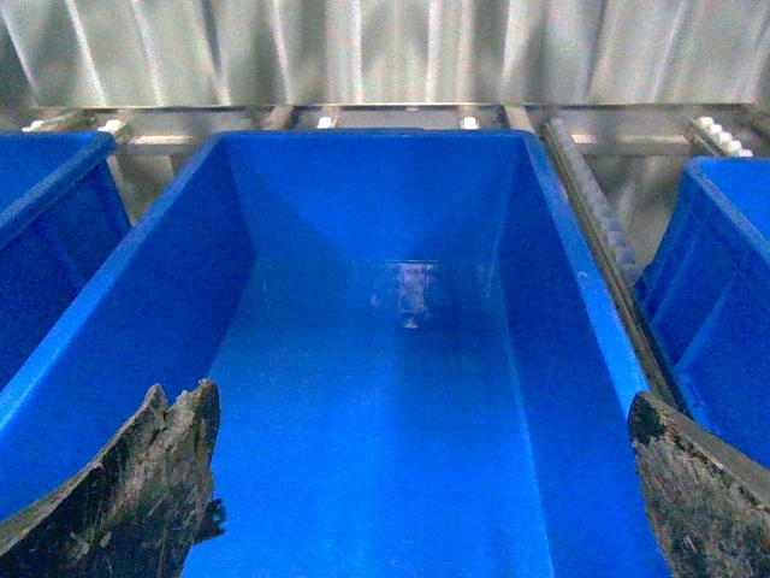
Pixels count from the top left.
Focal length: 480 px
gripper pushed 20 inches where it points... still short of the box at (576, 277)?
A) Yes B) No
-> B)
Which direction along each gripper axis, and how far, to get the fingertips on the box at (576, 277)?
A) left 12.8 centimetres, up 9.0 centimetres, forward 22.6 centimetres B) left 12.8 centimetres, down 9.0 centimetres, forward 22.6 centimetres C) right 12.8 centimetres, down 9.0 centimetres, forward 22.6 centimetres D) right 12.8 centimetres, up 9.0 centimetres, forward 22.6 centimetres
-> C)
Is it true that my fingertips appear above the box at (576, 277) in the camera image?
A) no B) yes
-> A)
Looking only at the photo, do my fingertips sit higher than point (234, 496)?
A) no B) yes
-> B)
